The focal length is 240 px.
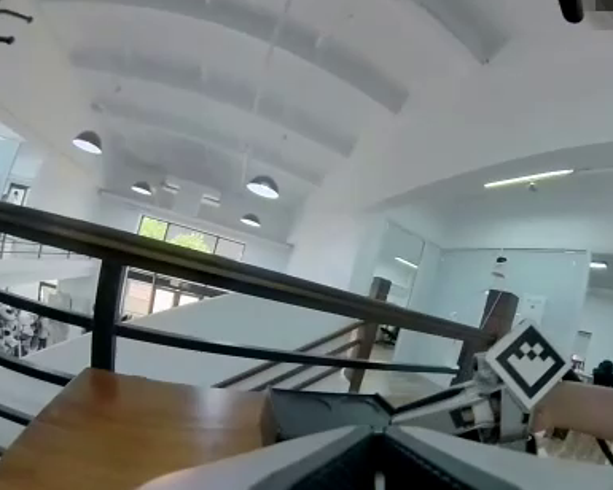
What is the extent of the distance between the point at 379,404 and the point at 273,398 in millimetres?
224

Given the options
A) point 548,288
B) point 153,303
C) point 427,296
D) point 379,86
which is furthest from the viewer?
point 153,303

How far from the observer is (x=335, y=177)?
464.0cm

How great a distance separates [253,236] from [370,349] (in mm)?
4932

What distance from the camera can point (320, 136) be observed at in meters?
4.21

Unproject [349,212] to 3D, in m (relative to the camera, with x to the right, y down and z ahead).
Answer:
(0.604, -0.484, 3.538)

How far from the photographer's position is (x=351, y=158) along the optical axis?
4131 mm

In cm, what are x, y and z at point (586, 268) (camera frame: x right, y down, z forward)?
(307.0, 2.8, 157.5)

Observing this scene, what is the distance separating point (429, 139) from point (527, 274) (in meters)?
2.12

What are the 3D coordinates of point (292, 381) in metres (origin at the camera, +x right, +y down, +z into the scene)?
(-0.188, 1.243, 2.053)

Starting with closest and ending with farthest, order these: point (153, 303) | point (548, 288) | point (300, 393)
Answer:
point (300, 393) < point (548, 288) < point (153, 303)

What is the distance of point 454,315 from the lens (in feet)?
10.15

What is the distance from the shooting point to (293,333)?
2159mm

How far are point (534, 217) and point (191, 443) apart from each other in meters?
3.83

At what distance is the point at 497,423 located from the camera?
0.13 meters

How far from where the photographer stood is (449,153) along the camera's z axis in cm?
184.4

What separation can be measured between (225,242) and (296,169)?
262.2 centimetres

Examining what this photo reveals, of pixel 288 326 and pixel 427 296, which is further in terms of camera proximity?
pixel 427 296

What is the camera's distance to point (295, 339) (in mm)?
2141

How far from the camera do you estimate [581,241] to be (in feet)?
5.55

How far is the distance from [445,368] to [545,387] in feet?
3.22

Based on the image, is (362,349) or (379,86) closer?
(362,349)

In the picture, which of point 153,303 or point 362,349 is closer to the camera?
point 362,349
